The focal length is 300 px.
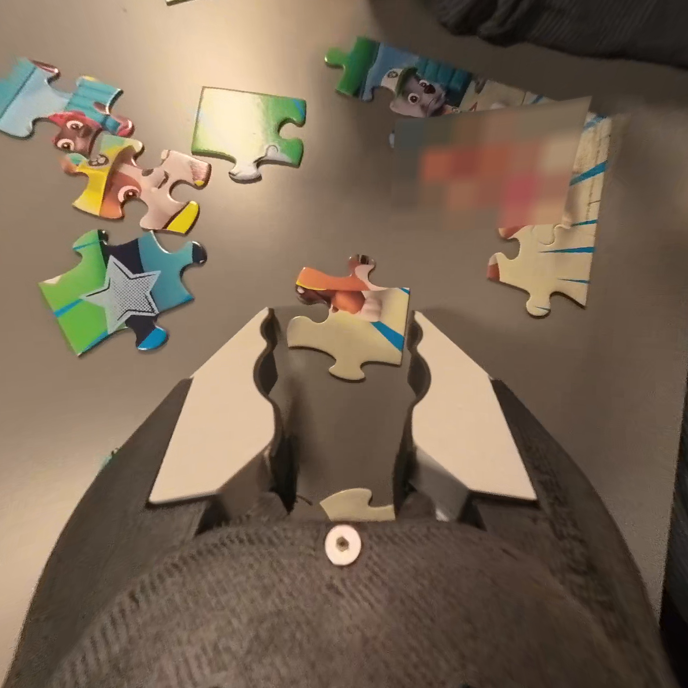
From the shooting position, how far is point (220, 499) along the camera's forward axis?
2.41 inches

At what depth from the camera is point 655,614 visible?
141 mm

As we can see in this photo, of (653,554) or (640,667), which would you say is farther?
(653,554)

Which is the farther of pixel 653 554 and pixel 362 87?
pixel 362 87

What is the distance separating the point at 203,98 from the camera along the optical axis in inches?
6.71

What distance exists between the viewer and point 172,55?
0.174 metres

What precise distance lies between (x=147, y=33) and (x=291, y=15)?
87 mm

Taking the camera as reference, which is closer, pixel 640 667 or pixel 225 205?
pixel 640 667

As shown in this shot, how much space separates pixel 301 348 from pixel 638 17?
0.283 m

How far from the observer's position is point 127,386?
0.141m

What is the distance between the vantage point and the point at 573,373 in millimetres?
160

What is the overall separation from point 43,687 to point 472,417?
0.088 m

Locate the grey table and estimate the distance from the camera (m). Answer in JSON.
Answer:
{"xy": [337, 204], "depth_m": 0.166}

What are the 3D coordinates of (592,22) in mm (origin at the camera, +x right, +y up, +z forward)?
(153, 198, 180)

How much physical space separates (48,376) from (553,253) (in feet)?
0.886

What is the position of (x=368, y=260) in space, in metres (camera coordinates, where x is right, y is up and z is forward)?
(0.013, 0.046, 0.162)

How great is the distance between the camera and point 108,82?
0.168 meters

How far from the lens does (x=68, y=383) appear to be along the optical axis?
0.139 m
